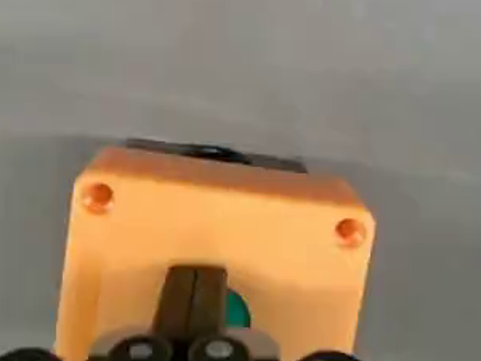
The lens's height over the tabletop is 9 inches.
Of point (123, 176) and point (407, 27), point (123, 176) is higher.
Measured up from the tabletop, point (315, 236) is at 3 inches.
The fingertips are 3 inches off the tabletop.
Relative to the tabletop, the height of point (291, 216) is 3 inches.
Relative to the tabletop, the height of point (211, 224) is 3 inches.
